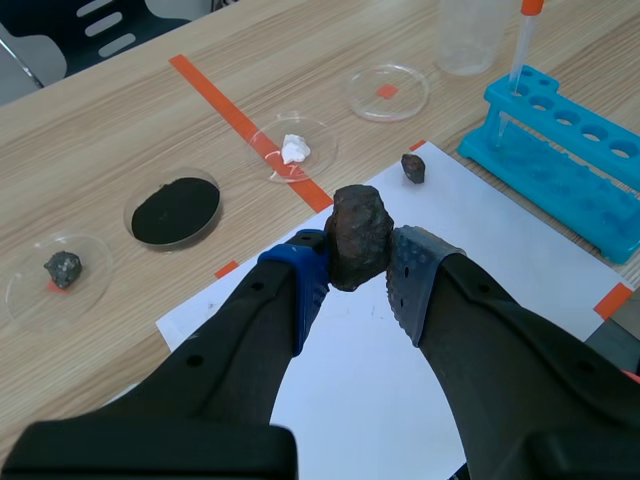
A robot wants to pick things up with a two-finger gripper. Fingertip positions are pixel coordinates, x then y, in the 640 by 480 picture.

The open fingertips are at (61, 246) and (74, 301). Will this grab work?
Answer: Yes

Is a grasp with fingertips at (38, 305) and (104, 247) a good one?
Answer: Yes

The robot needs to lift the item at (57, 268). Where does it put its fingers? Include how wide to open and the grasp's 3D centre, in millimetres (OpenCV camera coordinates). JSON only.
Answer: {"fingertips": [[44, 293], [91, 250]], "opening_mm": 49, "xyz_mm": [-216, 20, 330]}

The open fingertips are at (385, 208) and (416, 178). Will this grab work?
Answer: No

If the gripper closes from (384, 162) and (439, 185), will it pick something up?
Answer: Yes

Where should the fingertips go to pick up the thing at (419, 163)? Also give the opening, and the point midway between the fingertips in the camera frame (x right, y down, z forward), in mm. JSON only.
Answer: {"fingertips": [[393, 185], [430, 161]], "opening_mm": 46, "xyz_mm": [81, -68, 359]}

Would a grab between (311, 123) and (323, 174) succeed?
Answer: No

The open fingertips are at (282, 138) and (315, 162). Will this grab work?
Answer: Yes

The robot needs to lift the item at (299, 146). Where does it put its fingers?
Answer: [[271, 157], [320, 149]]

